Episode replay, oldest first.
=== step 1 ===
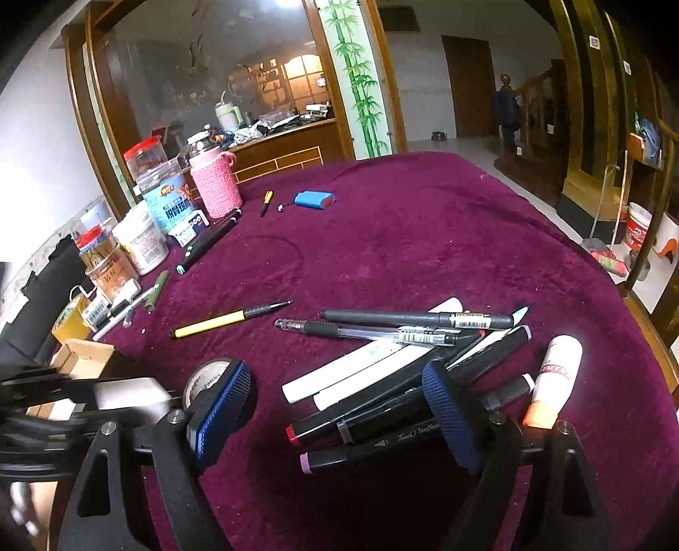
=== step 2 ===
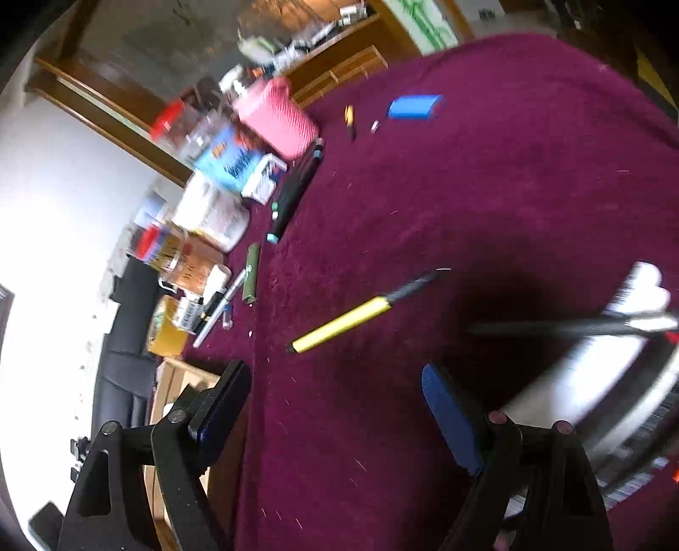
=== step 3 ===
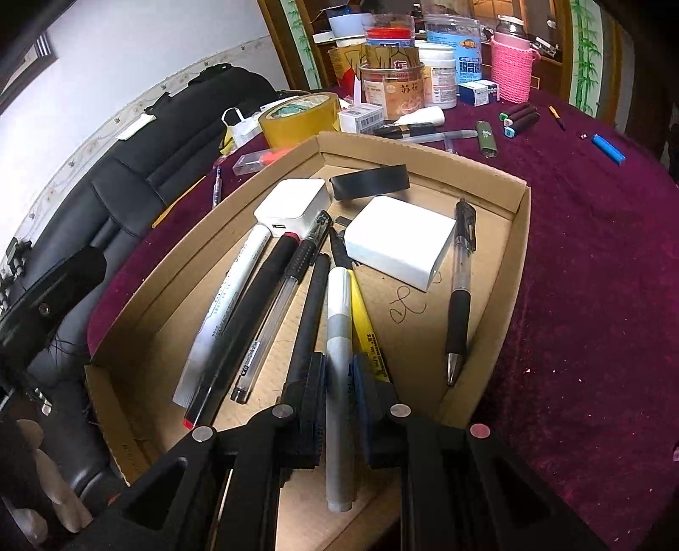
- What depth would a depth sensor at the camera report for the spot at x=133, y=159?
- 27.5 in
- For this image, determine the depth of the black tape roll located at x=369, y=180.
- 6.5 in
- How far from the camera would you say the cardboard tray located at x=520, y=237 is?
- 4.9 in
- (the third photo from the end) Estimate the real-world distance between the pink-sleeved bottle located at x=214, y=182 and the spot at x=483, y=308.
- 19.1 in
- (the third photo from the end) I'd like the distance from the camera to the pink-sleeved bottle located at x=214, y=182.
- 17.1 in
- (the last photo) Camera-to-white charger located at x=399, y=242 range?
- 5.5 in
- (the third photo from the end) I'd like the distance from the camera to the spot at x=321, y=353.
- 7.6 in
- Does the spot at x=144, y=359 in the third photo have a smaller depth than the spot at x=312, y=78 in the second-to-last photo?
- yes
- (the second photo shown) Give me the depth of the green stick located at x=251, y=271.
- 11.8 in
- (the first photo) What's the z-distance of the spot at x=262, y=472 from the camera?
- 5.1 in
